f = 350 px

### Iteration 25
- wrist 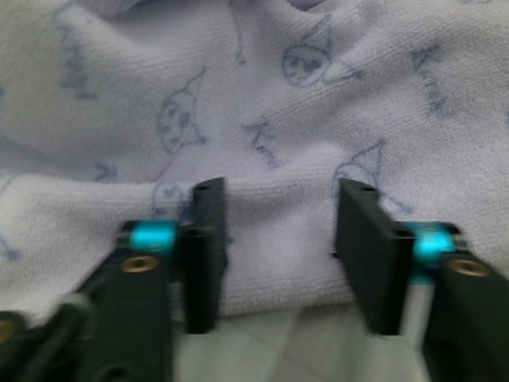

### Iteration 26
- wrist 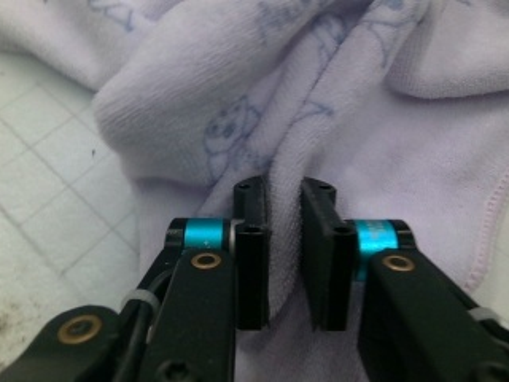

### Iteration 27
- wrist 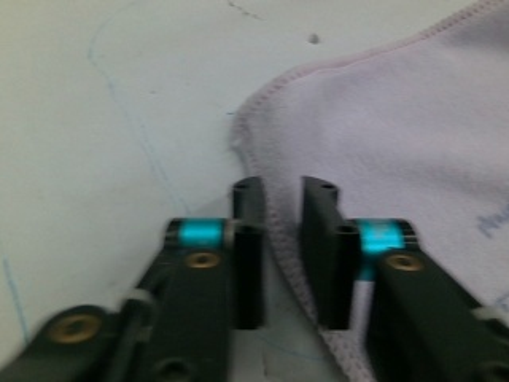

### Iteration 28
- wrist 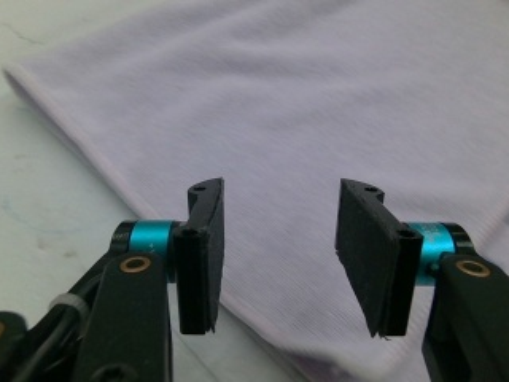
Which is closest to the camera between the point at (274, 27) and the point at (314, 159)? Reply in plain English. The point at (314, 159), by the look of it.
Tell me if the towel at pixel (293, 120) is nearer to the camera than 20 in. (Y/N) Y
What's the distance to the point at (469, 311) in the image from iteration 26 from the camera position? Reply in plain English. I'd say 2.5 in.
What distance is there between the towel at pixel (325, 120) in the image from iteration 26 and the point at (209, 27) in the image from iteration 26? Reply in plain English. Straight line: 1.6 in.
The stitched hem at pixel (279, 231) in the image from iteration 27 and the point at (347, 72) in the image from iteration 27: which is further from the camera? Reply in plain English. The point at (347, 72) in the image from iteration 27.
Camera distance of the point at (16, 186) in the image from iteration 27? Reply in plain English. Depth: 4.6 in.
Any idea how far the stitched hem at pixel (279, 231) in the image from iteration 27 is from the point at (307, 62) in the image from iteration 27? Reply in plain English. About 3.5 in, straight-line.
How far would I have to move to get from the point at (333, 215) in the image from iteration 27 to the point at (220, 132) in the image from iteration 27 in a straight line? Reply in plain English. Roughly 2.6 in.
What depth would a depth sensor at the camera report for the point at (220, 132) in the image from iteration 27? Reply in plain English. Roughly 5.2 in.
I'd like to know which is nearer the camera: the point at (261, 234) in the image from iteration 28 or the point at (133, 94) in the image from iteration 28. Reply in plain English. Closer: the point at (261, 234) in the image from iteration 28
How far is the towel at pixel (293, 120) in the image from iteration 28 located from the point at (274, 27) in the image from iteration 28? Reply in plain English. About 3.5 in apart.
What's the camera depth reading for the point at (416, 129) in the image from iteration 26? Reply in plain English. I'd estimate 4.8 in.
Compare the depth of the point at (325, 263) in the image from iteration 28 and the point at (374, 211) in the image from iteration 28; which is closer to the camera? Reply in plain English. The point at (374, 211) in the image from iteration 28, it seems.
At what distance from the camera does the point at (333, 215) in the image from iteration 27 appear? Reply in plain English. That's 3.1 in.
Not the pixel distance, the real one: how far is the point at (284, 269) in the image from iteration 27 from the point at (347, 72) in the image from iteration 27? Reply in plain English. Close to 3.5 in.
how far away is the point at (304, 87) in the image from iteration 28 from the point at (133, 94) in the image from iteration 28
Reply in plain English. Around 4.1 in.
